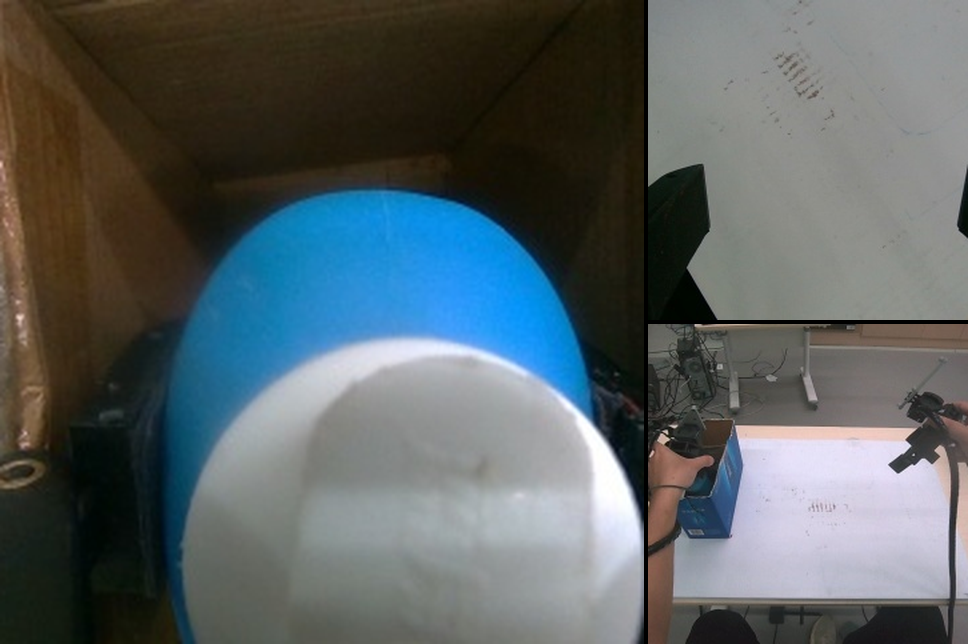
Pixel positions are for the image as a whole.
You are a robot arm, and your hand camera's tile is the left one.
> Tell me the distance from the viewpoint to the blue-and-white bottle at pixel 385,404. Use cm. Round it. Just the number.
6
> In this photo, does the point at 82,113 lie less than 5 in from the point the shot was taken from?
Yes
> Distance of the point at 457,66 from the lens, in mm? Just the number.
130
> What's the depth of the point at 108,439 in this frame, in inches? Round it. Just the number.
3
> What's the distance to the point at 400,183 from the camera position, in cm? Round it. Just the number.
23
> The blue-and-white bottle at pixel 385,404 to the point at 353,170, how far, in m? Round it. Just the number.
0.18
